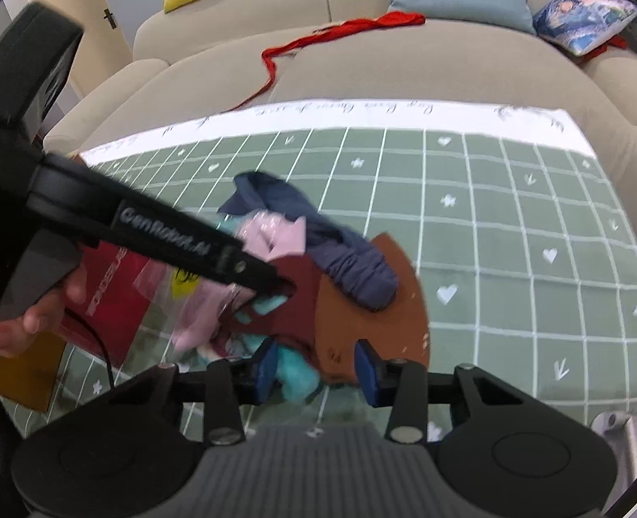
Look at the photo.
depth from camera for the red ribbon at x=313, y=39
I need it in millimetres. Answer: ~605 millimetres
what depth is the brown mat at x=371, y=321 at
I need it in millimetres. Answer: ~205 millimetres
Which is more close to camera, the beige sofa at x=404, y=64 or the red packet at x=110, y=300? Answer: The red packet
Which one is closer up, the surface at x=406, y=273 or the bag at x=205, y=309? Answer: The bag at x=205, y=309
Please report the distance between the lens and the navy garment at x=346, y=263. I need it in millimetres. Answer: ~215 millimetres
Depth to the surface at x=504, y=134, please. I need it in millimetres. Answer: ~311 millimetres
